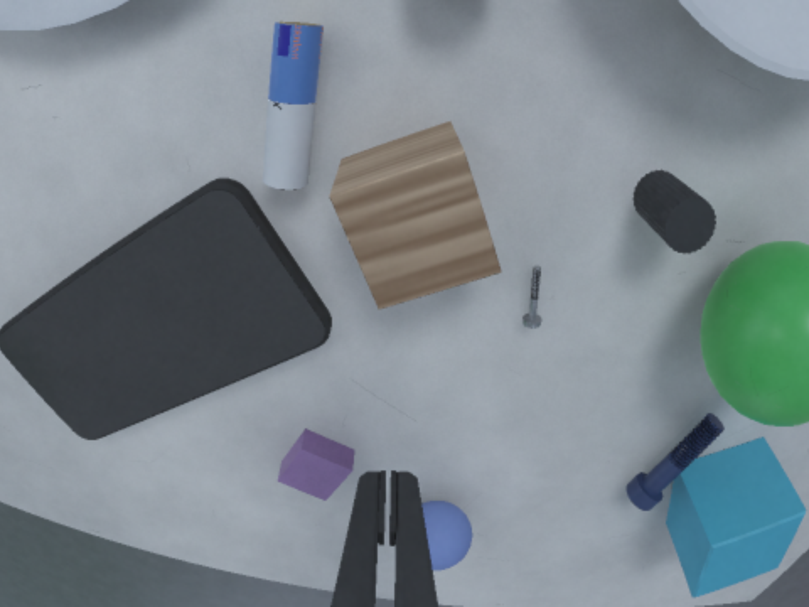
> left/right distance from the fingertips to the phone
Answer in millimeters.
83 millimeters left
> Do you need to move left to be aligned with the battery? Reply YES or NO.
YES
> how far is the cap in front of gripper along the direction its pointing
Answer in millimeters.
60 millimeters
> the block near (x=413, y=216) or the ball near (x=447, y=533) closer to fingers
the block
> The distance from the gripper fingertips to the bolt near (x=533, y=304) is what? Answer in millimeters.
96 millimeters
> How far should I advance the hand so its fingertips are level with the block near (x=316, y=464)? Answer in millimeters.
71 millimeters
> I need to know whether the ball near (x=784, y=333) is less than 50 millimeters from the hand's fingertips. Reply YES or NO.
NO
